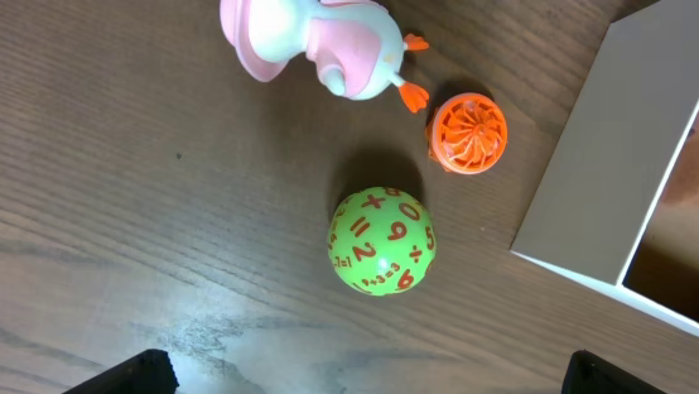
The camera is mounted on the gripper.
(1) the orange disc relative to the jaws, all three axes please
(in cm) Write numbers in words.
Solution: Seven centimetres to the right / one centimetre up / nineteen centimetres forward.
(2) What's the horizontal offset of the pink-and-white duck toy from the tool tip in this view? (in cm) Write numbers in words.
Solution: One centimetre to the left.
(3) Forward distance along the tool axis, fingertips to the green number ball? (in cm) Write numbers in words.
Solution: Twelve centimetres.
